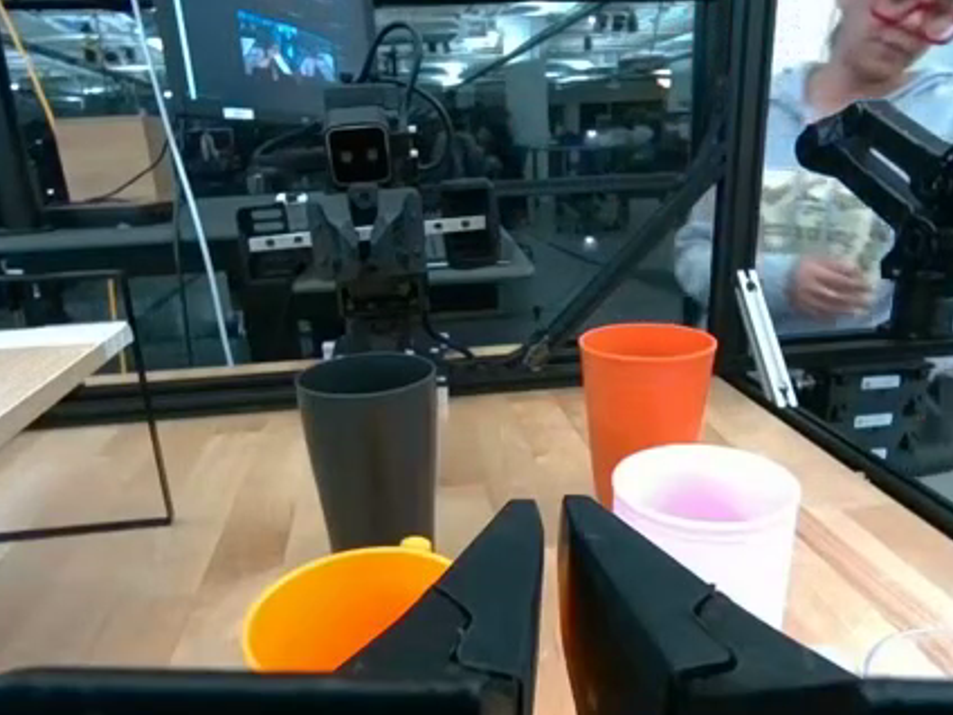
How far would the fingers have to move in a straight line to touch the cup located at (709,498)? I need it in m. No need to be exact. Around 0.30 metres
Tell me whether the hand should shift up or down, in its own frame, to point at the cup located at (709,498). Down
